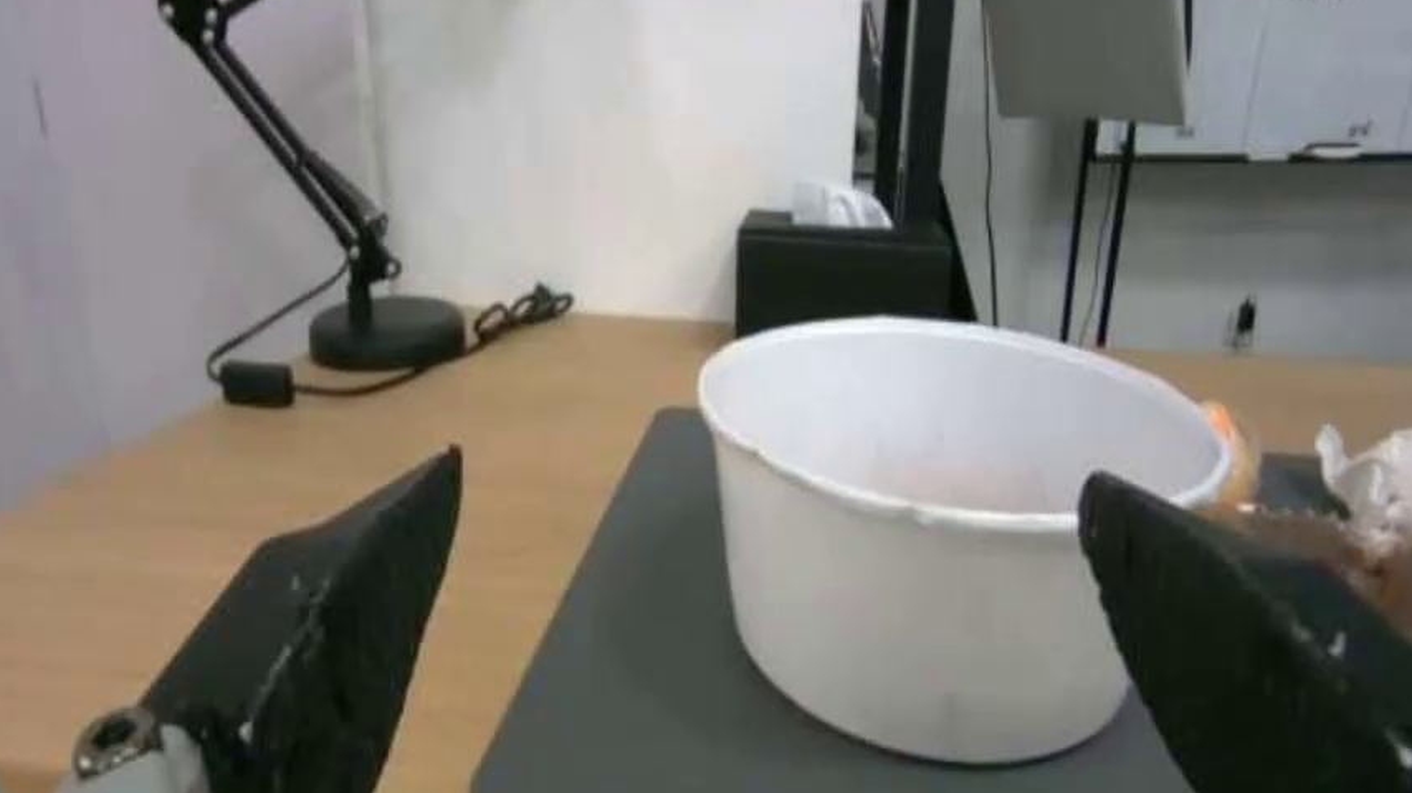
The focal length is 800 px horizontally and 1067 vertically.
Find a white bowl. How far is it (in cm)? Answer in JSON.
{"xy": [906, 461], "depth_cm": 47.1}
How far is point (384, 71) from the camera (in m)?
0.899
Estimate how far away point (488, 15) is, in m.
0.865
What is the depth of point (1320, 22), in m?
2.504
